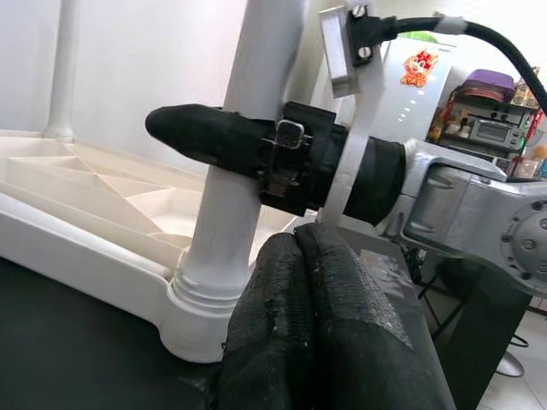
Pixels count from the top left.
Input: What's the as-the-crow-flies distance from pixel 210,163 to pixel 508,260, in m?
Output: 0.170
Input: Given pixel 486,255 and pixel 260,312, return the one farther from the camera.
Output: pixel 486,255
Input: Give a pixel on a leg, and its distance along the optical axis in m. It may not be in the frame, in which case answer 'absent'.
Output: 248,102, 0.197 metres
